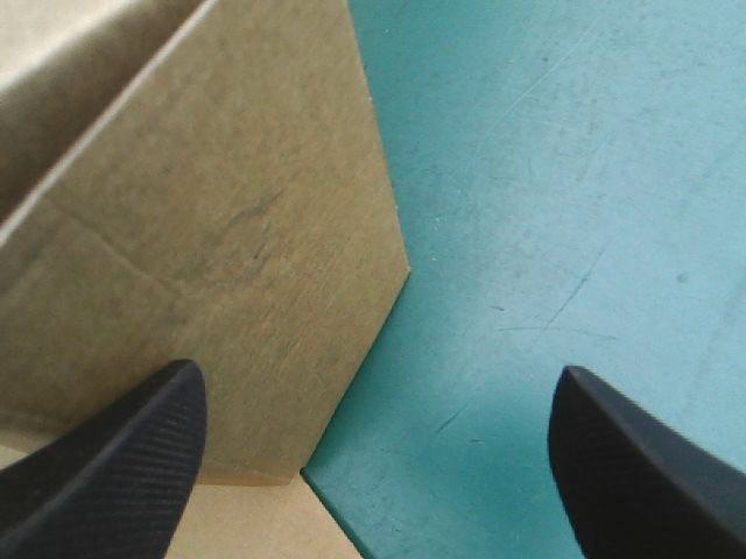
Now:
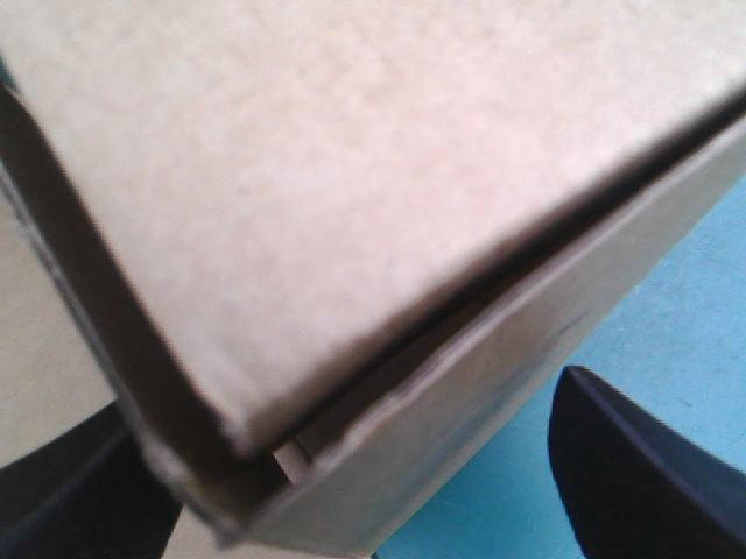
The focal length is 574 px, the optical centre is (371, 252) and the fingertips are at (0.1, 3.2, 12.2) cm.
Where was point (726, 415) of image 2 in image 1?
[534, 308]
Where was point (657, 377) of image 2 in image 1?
[474, 294]
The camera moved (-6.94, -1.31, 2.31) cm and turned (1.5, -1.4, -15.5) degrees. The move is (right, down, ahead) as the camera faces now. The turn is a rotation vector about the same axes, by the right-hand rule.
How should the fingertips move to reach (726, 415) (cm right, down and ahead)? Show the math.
Same point in image 1: (534, 308)
Lens distortion: small
Without the rotation = (534, 308) rotated by (-1.5, 1.4, 15.5) degrees = (527, 367)
Disparity in x = 527 - 726 = -199 px
Pixels from centre = 527 - 371 = 156 px
Depth = (focal length * move right - pixels from centre * move ahead) / disparity = (574 * (-6.94) - 156 * 2.31) / (-199) = (-3983.56 - 360.36) / (-199) = -4343.92 / (-199) = 21.8 cm
Right of the camera ≈ 13.3 cm
Down from the camera ≈ 6.1 cm
From the fingertips = (right, down, depth) - fingertips = (13.3, 6.1, 21.8) - (0.1, 3.2, 12.2) = (13.2, 2.9, 9.6) cm
Between the fingers? no
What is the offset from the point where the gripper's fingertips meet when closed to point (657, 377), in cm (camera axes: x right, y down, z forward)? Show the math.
Same point in image 1: (474, 294)
Lens distortion: small
Without the rotation = (474, 294) rotated by (-1.5, 1.4, 15.5) degrees = (472, 337)
Disparity in x = 472 - 657 = -185 px
Pixels from centre = 472 - 371 = 101 px
Depth = (focal length * move right - pixels from centre * move ahead) / disparity = (574 * (-6.94) - 101 * 2.31) / (-185) = (-3983.56 - 233.31) / (-185) = -4216.87 / (-185) = 22.8 cm
Right of the camera ≈ 11.2 cm
Down from the camera ≈ 4.9 cm
From the fingertips = (right, down, depth) - fingertips = (11.2, 4.9, 22.8) - (0.1, 3.2, 12.2) = (11.1, 1.7, 10.6) cm
Between the fingers? no
